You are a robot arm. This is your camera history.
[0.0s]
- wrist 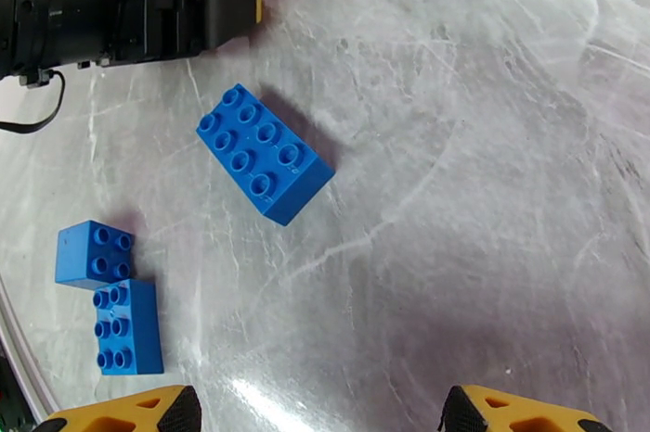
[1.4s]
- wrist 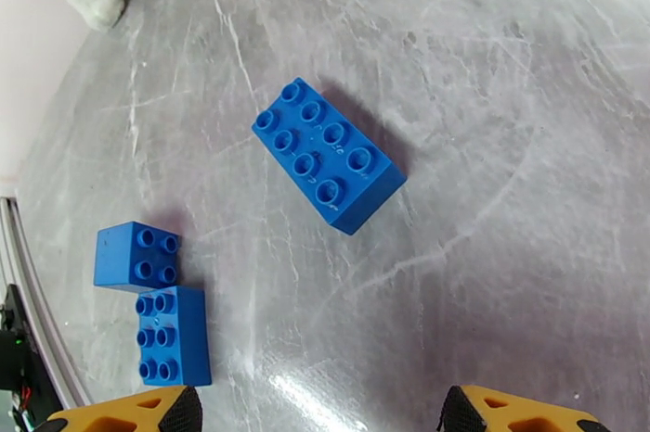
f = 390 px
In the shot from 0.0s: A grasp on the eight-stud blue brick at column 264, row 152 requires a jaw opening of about 3 centimetres.
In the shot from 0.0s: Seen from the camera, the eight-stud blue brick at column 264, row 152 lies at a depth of 16 centimetres.
